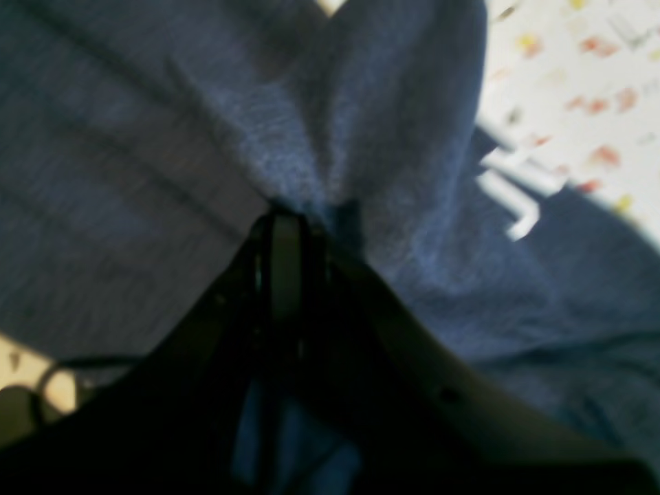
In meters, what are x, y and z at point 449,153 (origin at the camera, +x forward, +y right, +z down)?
(0.172, 0.052, -0.041)

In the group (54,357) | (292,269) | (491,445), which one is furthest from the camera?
(54,357)

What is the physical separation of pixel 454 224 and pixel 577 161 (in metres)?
0.09

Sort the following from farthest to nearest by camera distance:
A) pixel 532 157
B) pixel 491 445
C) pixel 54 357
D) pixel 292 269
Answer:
pixel 532 157
pixel 54 357
pixel 292 269
pixel 491 445

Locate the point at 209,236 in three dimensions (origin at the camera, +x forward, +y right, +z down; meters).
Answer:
(0.143, -0.047, -0.004)

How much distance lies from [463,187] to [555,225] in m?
0.05

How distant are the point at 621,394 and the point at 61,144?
0.838ft

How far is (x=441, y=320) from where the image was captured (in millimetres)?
159

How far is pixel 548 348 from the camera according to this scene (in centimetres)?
17.3

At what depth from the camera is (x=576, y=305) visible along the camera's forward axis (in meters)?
0.17

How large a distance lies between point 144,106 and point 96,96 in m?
0.02

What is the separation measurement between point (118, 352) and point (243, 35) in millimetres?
146

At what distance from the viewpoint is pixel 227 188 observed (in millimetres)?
145

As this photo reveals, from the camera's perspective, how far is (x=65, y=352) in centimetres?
13.8

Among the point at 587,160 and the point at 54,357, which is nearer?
the point at 54,357

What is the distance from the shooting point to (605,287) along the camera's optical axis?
0.18 m

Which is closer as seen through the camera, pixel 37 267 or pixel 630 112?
pixel 37 267

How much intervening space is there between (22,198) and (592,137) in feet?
0.88

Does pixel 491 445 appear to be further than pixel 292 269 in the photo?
No

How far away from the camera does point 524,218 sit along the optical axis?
0.18 meters

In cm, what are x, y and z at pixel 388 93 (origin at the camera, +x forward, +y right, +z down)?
(17.2, 2.6, -6.9)

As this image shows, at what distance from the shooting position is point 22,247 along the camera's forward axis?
0.14 meters

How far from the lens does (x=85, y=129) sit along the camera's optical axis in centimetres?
14.7
